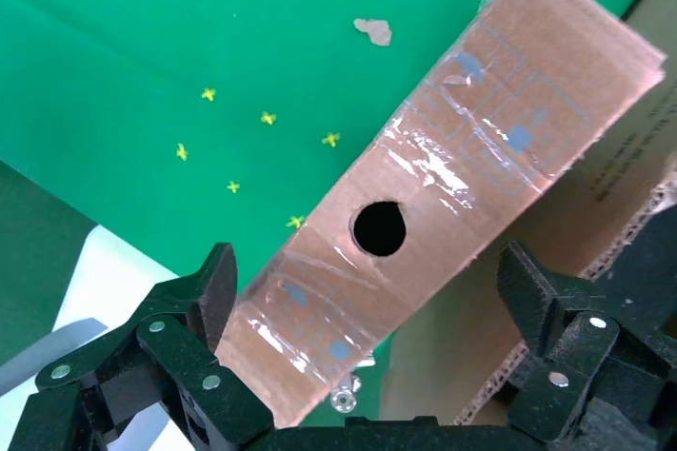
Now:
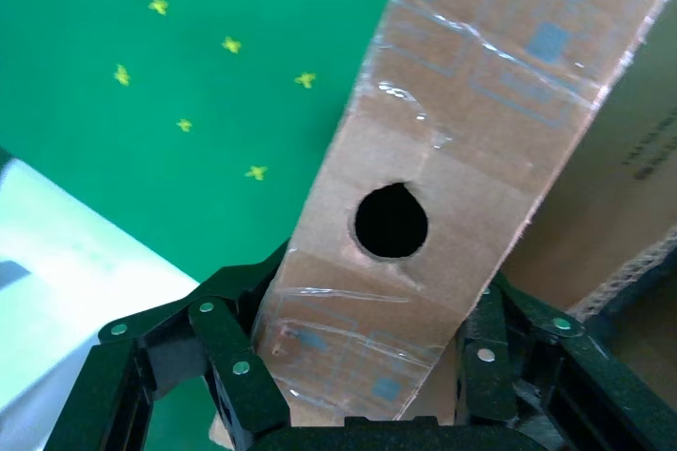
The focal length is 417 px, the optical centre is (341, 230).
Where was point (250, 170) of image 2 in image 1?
[291, 220]
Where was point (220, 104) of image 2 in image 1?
[260, 167]
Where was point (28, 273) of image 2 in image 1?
[105, 324]
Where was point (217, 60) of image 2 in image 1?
[256, 131]
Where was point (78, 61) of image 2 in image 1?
[145, 143]
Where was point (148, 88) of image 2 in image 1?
[201, 159]
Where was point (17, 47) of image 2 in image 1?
[99, 136]
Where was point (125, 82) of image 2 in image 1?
[184, 157]
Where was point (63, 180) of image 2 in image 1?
[134, 241]
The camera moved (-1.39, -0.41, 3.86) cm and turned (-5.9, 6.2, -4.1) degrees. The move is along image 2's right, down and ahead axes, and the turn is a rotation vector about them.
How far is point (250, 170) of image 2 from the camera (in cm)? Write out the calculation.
In image 1: (291, 220)
Lens distortion: small
Without the rotation = (291, 220) rotated by (5.9, -6.2, 4.1) degrees = (246, 171)
Disparity in x = 246 − 250 = -4 px, too small to triangulate
Depth ≈ 34.1 cm
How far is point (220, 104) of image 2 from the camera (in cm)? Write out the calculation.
In image 1: (260, 167)
Lens distortion: small
Without the rotation = (260, 167) rotated by (5.9, -6.2, 4.1) degrees = (216, 112)
Disparity in y = 112 − 104 = 8 px, too small to triangulate
Depth ≈ 32.3 cm
